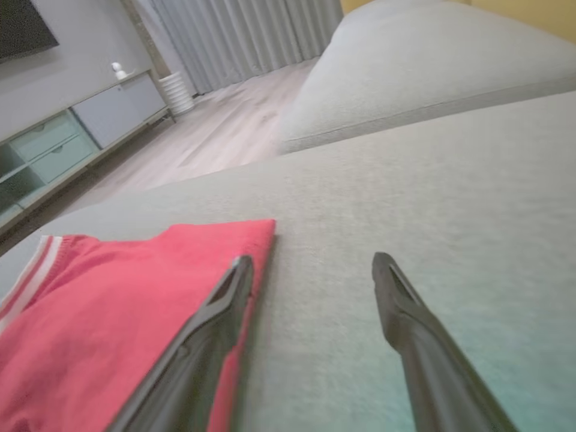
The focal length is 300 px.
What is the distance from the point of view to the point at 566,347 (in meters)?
0.102

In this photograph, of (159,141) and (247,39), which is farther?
(247,39)

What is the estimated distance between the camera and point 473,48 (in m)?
0.513

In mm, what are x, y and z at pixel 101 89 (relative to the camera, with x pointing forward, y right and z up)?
(2292, -1349, 914)

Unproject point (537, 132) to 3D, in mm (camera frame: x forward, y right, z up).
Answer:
(220, 195, 66)

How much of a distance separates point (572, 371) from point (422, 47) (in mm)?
673

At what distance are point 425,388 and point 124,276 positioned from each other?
0.177 metres

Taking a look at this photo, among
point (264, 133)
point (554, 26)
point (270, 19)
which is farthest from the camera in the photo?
point (270, 19)

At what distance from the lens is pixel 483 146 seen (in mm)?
228

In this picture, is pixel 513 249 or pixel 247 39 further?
pixel 247 39

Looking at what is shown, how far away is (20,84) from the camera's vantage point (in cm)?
201.6

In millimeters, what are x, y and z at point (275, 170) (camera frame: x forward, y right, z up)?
(334, -14, 50)

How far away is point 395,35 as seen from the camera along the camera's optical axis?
0.801m

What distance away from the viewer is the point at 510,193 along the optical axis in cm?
17.3

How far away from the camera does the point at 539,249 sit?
0.449 ft

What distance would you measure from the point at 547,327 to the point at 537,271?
0.099 ft

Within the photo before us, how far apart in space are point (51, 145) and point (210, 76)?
2.177 m

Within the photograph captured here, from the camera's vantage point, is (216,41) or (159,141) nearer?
(159,141)

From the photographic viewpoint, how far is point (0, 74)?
192.3 centimetres

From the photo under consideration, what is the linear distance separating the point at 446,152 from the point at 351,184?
8.2 cm

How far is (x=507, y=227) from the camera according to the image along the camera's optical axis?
0.154 meters

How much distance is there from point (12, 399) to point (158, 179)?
1741 millimetres

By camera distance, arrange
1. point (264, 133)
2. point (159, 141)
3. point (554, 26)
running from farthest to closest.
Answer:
point (159, 141), point (264, 133), point (554, 26)
